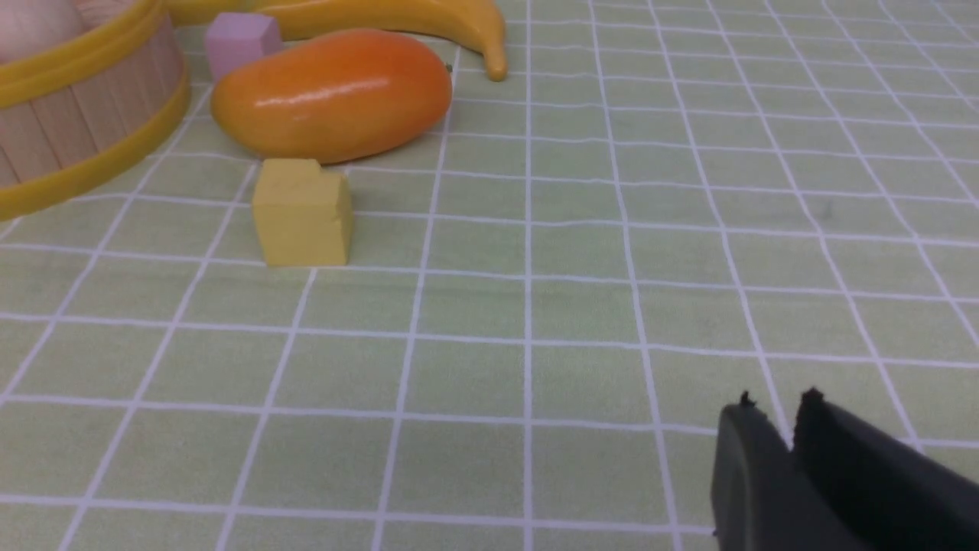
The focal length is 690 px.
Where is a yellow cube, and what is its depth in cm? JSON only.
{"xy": [301, 212], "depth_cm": 29.6}
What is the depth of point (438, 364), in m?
0.280
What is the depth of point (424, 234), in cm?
33.8
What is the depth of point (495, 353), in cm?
28.5
